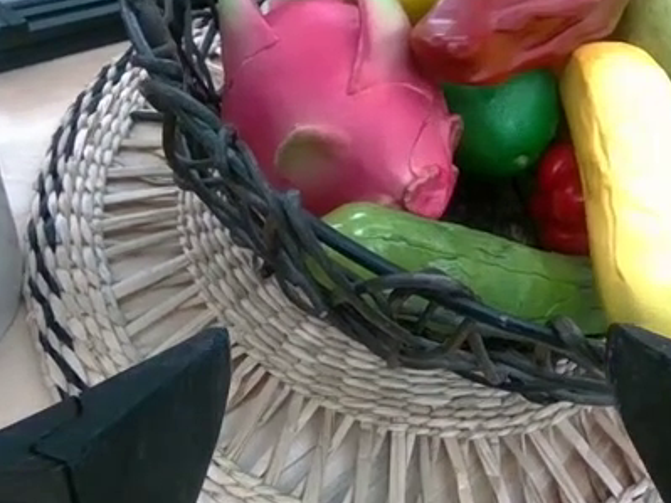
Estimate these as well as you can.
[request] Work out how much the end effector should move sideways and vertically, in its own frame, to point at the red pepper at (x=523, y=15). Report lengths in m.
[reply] right by 0.045 meters, up by 0.070 meters
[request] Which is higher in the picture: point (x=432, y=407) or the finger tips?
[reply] the finger tips
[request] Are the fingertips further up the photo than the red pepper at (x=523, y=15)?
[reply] no
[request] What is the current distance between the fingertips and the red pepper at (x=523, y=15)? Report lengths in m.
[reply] 0.142 meters
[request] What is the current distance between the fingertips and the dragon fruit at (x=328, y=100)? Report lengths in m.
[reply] 0.103 meters
